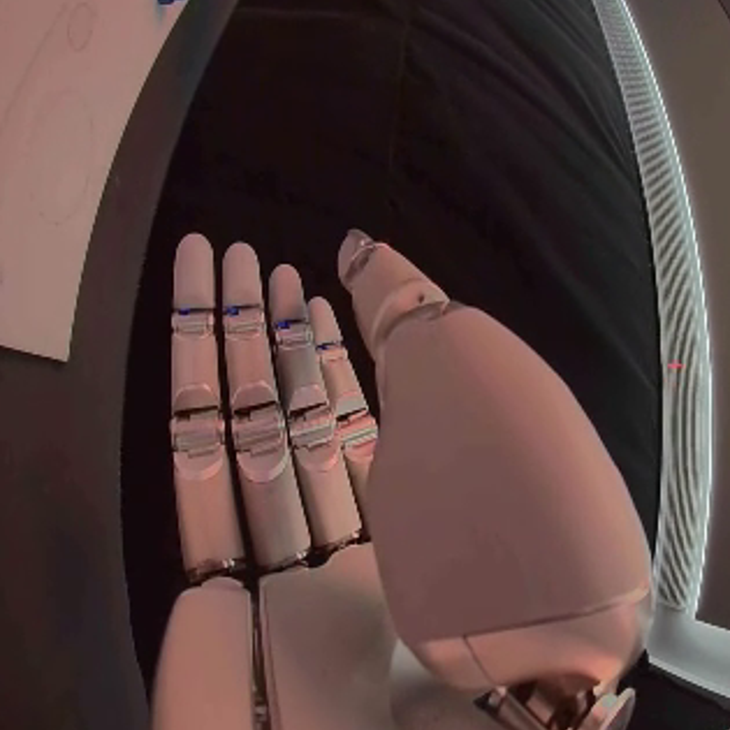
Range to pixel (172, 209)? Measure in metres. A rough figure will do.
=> ~0.54 m.
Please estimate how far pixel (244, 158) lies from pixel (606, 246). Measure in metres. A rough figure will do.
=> ~1.17 m.
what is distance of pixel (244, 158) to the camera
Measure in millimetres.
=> ~587 mm.
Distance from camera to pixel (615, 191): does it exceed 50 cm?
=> Yes.
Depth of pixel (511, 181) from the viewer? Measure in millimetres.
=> ~782 mm.
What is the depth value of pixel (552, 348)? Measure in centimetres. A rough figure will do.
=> ~77 cm.
